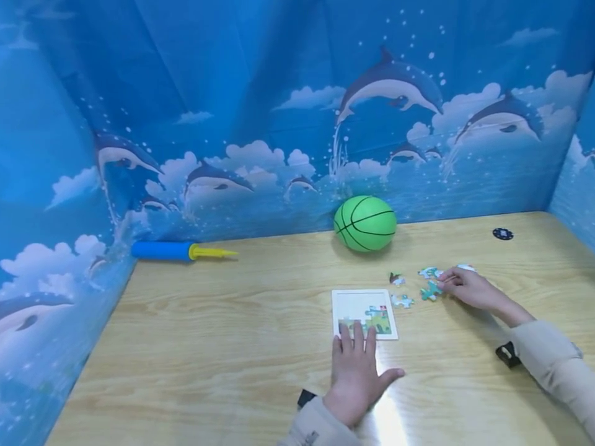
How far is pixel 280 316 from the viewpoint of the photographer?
1.871 ft

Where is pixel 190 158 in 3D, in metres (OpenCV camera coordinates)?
(-0.224, -0.149, 0.608)

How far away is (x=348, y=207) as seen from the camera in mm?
610

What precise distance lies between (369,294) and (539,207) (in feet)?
1.628

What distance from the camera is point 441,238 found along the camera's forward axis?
0.669 meters

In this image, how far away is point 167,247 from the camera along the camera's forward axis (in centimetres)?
74.5

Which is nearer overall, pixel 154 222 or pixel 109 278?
pixel 109 278

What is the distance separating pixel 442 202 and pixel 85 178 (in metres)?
0.738

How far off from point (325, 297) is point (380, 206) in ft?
0.766

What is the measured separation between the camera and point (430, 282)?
561 mm

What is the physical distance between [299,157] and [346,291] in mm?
317

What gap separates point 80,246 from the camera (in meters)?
0.544

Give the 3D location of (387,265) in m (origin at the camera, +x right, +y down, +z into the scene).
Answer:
(0.192, 0.101, 0.630)

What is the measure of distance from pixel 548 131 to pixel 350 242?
44.9cm

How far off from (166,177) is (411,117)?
528mm

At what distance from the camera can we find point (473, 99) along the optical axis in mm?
554

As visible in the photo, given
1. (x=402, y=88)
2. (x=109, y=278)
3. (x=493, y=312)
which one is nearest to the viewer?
(x=493, y=312)

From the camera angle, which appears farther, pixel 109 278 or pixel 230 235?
pixel 230 235

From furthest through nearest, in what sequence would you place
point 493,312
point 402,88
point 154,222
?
point 154,222 → point 402,88 → point 493,312

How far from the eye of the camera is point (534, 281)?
1.872 ft

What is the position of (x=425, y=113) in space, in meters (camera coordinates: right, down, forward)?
(0.246, -0.232, 0.572)

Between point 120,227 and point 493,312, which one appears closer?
point 493,312

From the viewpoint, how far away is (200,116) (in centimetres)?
55.7
